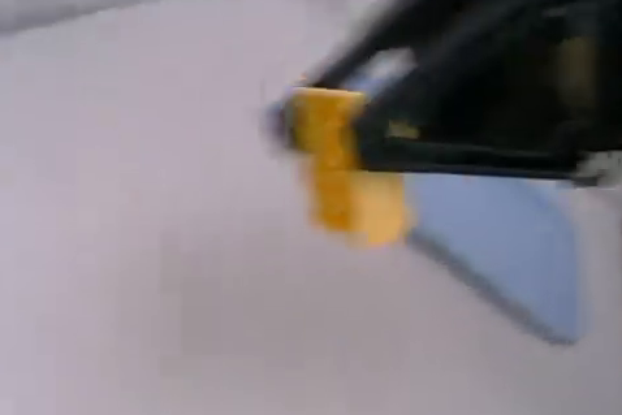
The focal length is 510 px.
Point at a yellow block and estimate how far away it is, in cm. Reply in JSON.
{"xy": [357, 202], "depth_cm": 15.5}
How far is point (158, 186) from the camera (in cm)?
37.6
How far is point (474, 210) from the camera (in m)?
0.537
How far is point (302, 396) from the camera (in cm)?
31.9
